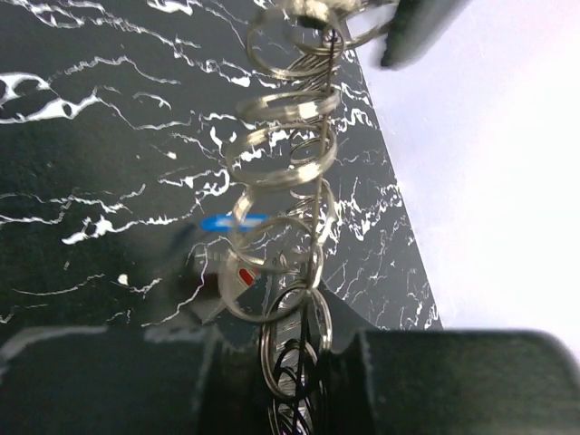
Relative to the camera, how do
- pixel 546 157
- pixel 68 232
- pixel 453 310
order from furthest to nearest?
pixel 453 310 > pixel 546 157 > pixel 68 232

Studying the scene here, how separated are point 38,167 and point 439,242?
567mm

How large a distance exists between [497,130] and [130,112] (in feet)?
1.635

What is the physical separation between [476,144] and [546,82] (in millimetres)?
114

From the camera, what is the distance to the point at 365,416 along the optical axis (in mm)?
38

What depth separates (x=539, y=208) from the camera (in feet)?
1.664

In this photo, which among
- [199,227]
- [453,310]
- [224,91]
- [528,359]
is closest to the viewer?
[528,359]

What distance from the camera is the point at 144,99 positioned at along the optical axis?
0.763ft

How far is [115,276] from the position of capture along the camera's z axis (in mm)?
191

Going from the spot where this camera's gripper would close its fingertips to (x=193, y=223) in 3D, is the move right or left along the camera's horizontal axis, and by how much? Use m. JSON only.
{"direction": "left", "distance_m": 0.066}

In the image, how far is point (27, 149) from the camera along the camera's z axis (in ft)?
0.563

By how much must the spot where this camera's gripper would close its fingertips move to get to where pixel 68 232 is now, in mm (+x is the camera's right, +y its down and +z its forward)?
(-112, -14, 28)

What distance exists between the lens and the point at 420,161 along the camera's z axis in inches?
22.94

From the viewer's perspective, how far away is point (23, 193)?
16.6 cm

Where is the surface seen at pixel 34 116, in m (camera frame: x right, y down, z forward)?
(-0.131, -0.053, 0.178)

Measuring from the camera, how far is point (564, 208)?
0.491 meters

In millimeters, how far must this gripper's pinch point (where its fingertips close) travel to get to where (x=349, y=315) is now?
61

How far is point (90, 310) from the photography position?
0.177 m

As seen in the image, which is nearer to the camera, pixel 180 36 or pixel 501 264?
pixel 180 36

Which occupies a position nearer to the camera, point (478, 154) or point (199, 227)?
point (199, 227)

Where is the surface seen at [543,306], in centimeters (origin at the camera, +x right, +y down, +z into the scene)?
(38.0, 13.0, 53.4)

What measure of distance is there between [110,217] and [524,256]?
0.566 m

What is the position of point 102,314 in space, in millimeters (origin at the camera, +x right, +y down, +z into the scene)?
(-98, 48, 181)

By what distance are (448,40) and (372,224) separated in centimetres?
30.0

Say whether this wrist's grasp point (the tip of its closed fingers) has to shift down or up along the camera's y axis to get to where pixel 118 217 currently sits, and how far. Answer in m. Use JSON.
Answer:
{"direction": "up", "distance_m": 0.022}

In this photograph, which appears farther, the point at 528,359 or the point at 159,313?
the point at 159,313

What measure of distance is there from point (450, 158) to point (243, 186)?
0.399m
